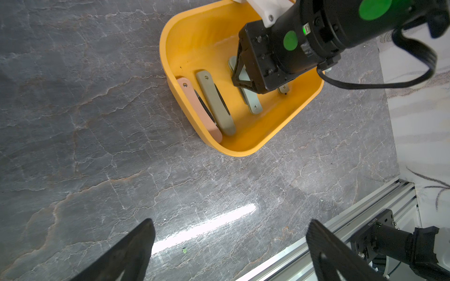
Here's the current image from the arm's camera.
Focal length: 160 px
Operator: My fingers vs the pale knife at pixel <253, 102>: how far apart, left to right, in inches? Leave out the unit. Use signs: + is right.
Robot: +1.7
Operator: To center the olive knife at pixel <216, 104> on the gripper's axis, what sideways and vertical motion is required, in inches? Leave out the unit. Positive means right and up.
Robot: [-0.7, +1.0]
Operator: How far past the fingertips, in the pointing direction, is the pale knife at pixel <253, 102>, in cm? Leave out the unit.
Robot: 20.5
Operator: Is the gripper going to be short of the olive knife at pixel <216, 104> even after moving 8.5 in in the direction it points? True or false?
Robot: false
